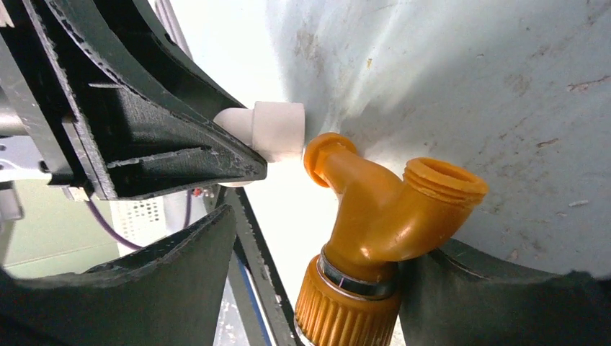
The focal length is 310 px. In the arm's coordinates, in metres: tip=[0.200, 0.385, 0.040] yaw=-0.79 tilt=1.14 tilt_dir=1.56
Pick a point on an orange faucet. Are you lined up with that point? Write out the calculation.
Orange faucet: pixel (400, 215)
Going straight down, the gripper lands at: (358, 199)
Gap right in the image ≈ 0.066 m
Gap up in the image ≈ 0.017 m (as if seen from straight overhead; perspective puts the point's pixel below the landing spot)
Image right, in the arm's axes = (cos(yaw), sin(yaw)) = (cos(-0.79), sin(-0.79)) = (0.704, -0.710)
Image up, in the arm's axes = (-sin(yaw), cos(yaw)) = (0.710, 0.704)
Move = gap right * image right + gap up * image up = 0.066 * (0.704, -0.710) + 0.017 * (0.710, 0.704) = (0.059, -0.035) m
Target = tip + move = (0.200, 0.385) + (0.059, -0.035) = (0.259, 0.350) m
Distance to move = sqrt(0.059^2 + (-0.035)^2) = 0.069 m
Lined up (within 0.02 m)? 0.069 >= 0.02, so no
